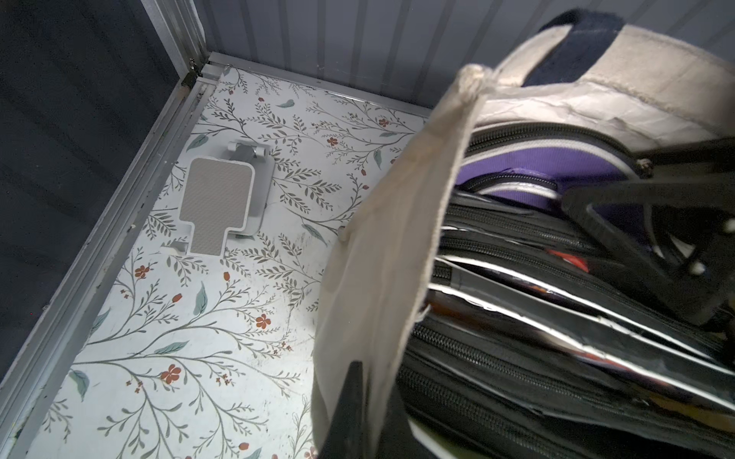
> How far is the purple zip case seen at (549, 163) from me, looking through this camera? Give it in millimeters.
147 mm
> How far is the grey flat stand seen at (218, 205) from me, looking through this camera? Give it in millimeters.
258 mm
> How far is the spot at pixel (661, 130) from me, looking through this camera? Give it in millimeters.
145 mm
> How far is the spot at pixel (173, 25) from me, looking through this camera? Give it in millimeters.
376 mm
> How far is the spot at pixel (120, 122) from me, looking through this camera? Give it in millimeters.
337 mm
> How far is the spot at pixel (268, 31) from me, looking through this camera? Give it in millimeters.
399 mm
